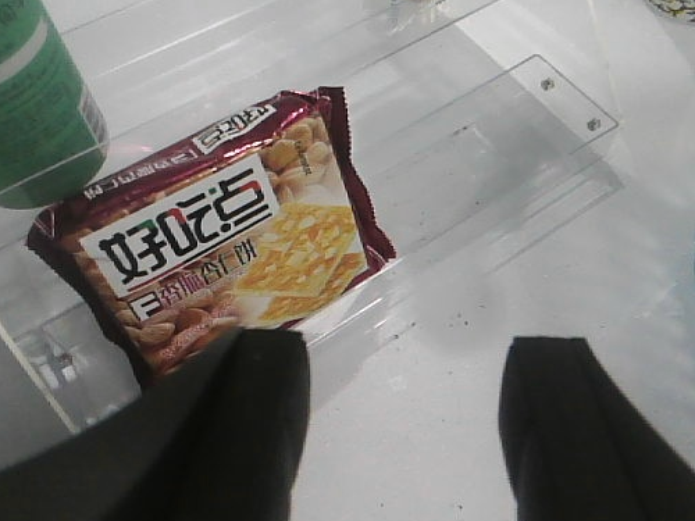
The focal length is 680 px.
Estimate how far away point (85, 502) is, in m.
0.07
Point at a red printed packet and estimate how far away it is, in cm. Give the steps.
Location: (243, 225)
Edge pixels: (89, 305), (355, 173)
Apparent size = sqrt((355 - 89)**2 + (305 - 173)**2) = 297 px
True size ~ 13.4 cm
Distance = focal length * true size / apparent size = 680 * 13.4 / 297 = 30.7 cm
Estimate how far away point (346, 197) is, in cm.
34.3
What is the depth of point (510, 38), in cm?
52.4
